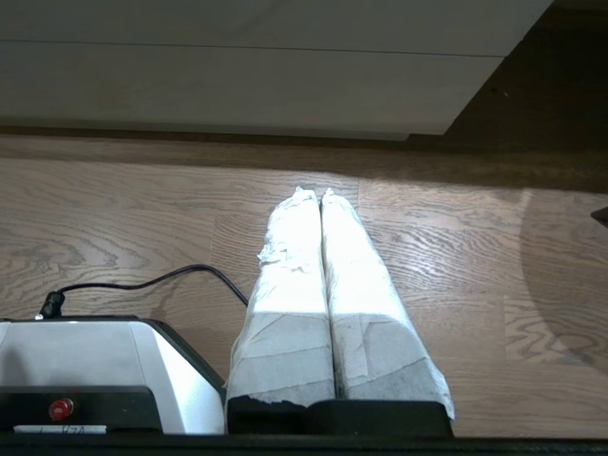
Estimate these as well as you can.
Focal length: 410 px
Question: For this image, determine the depth of the surface at column 61, row 263. Use a full sentence.
Answer: The camera sees the surface at column 61, row 263 at a depth of 0.836 m.

Question: Which one is deeper in the image, the surface at column 490, row 80 or the surface at column 220, row 36? Use a full sentence.
Answer: Measured from the camera, the farther of the surface at column 220, row 36 and the surface at column 490, row 80 is the surface at column 490, row 80.

Question: How much more depth does the surface at column 238, row 189 have than the surface at column 344, row 103? Use a full sentence.
Answer: The camera's distance to the surface at column 238, row 189 is greater than its distance to the surface at column 344, row 103 by 0.174 m.

Question: How far is the surface at column 579, row 228 from me, looking through this camera? Use a full sentence.
Answer: The estimated depth of the surface at column 579, row 228 from the camera is 0.868 m.

Question: how far the surface at column 220, row 36 from the surface at column 263, row 155
Use a full sentence.
Answer: distance from the surface at column 220, row 36 to the surface at column 263, row 155 is roughly 0.372 m

